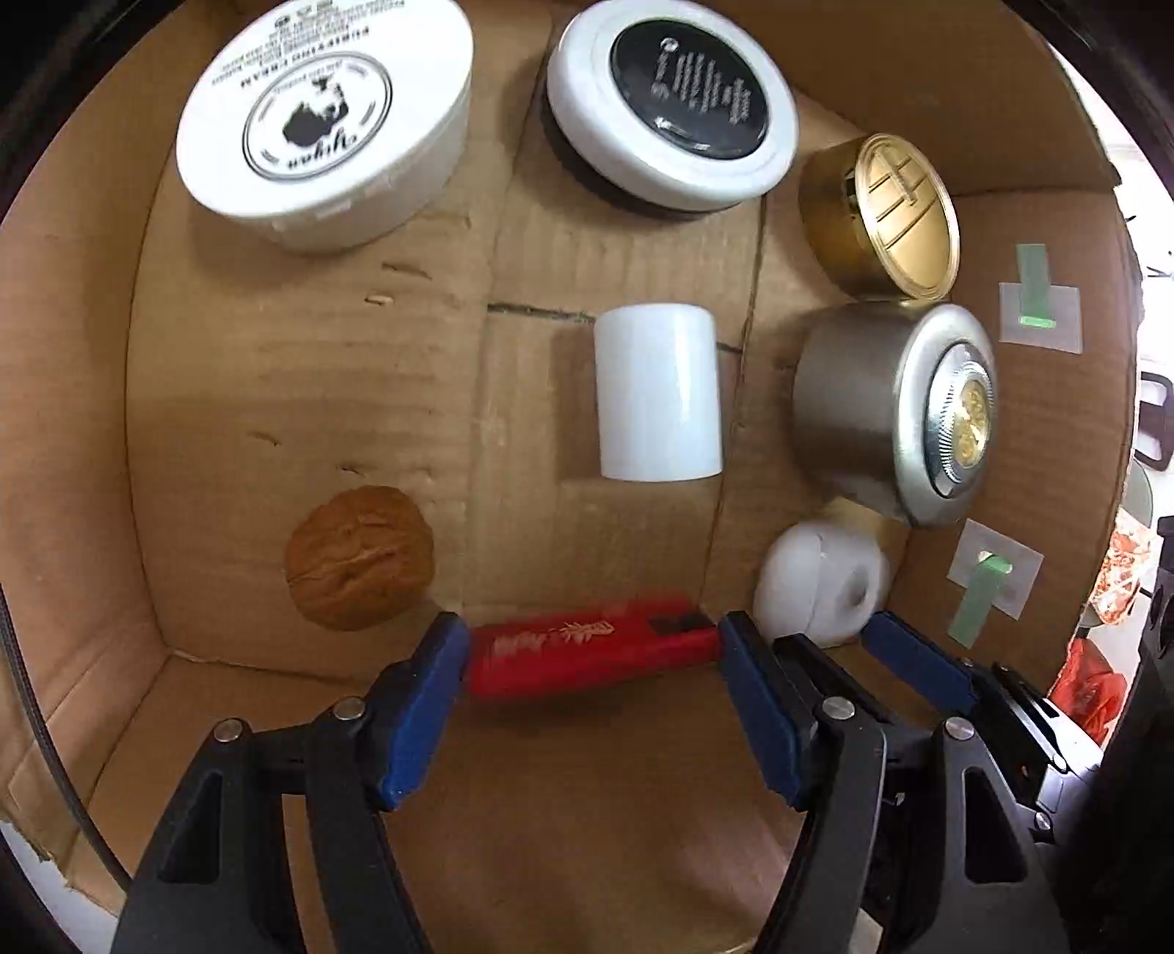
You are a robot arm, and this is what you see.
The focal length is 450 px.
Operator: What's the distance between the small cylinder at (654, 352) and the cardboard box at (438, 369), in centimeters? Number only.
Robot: 5.4
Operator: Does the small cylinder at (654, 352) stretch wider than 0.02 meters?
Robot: Yes
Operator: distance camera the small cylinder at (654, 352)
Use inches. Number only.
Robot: 3.9
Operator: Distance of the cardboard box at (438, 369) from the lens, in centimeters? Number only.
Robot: 10.8
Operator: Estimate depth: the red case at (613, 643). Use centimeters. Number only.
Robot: 11.2
